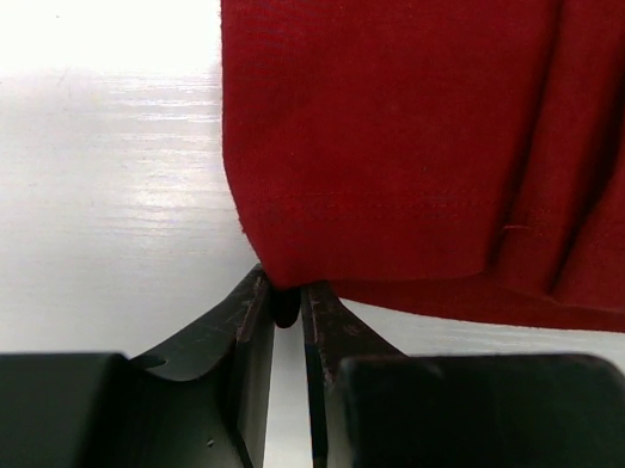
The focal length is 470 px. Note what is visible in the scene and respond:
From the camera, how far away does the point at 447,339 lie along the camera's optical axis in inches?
6.20

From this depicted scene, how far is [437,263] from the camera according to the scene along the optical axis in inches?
5.25

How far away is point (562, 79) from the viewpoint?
0.380 feet

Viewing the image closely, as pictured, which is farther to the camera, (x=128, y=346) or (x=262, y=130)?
(x=128, y=346)

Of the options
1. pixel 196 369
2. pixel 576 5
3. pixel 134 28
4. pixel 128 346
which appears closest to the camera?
pixel 196 369

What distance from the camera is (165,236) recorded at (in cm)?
15.2

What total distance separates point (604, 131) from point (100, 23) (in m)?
0.140

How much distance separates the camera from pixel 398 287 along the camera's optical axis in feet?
0.473

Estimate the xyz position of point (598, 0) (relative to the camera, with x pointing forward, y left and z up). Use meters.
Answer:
(0.108, -0.067, 0.055)

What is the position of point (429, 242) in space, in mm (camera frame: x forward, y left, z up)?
(132, -33, -2)

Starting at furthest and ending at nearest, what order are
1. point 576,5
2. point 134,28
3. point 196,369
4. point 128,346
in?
point 128,346, point 134,28, point 576,5, point 196,369

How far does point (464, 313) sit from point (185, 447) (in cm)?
11.1

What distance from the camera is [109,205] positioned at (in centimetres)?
15.0

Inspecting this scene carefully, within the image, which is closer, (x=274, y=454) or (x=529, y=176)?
(x=529, y=176)

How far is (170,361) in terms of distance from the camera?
0.076 m

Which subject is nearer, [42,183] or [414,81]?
[414,81]

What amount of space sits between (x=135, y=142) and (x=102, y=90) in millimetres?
18

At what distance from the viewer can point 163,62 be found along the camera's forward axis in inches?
5.28

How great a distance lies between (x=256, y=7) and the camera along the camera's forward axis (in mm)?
120

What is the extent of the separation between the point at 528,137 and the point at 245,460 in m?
0.104

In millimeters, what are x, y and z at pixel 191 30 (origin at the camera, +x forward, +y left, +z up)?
(131, 34, 58)

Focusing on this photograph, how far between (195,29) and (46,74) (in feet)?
0.159

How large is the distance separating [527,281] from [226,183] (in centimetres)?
9.2
